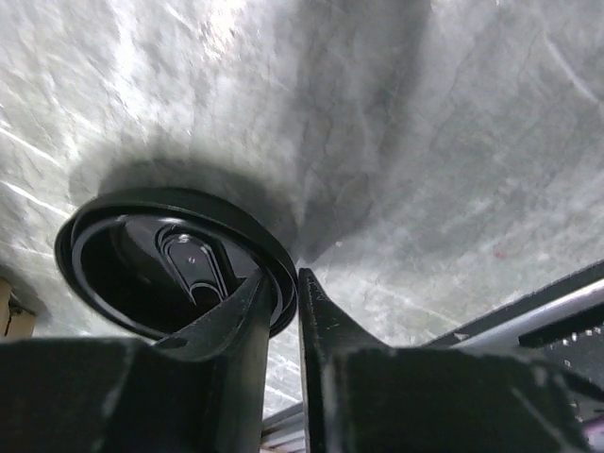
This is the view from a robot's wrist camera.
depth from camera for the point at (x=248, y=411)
8.7 cm.
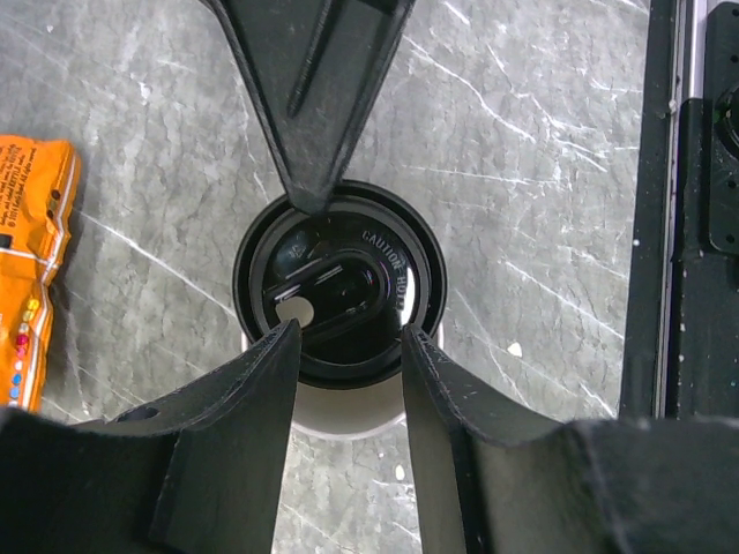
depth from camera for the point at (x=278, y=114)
15.5 cm.
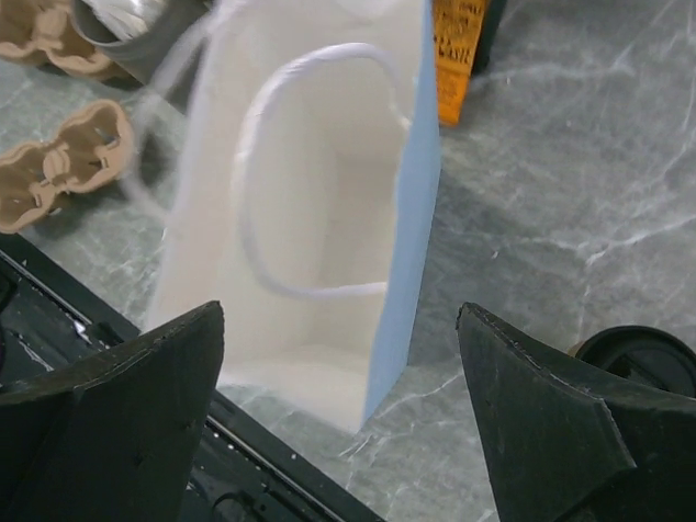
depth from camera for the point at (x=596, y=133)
42.2 cm.
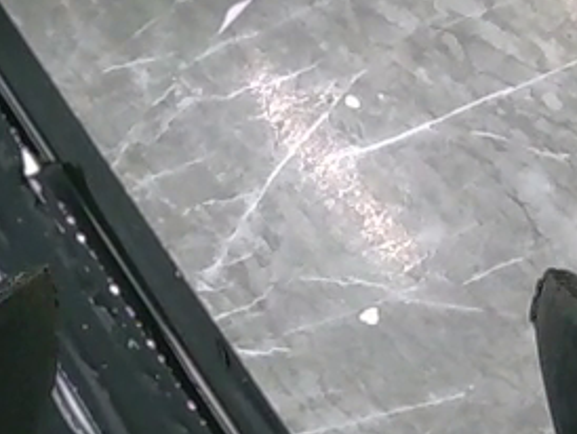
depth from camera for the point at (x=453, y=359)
38.9 cm.
